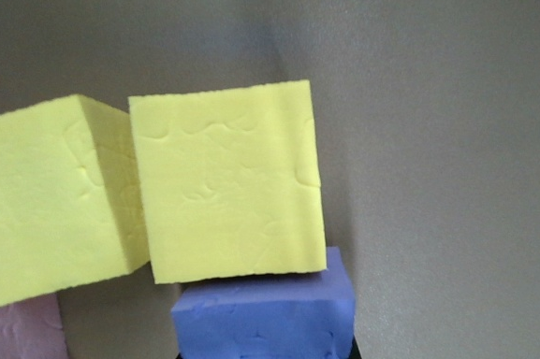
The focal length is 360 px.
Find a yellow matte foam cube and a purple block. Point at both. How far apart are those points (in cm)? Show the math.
Yellow matte foam cube: pixel (226, 158), depth ≈ 12.1 cm
Purple block: pixel (264, 340), depth ≈ 11.9 cm
Gap across the image ≈ 6.2 cm
Depth gap = 12.1 − 11.9 = 0.2 cm
Straight-line distance = √(gap across the image² + depth gap²) = √(6.2² + 0.2²) = 6.2 cm
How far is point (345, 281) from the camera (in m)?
0.132
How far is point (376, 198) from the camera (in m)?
0.181
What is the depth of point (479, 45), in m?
0.175
